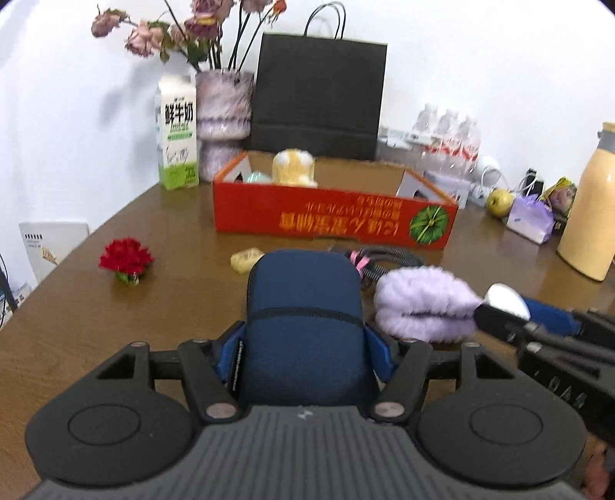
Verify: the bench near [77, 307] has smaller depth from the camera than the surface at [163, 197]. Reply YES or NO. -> YES
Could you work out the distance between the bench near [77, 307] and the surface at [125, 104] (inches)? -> I'd say 24.1in.
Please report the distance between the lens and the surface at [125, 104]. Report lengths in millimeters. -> 557mm or so.
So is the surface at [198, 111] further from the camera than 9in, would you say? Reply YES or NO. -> YES
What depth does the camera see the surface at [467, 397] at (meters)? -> 0.058m from the camera.
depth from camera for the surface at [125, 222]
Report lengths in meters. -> Roughly 0.376m.
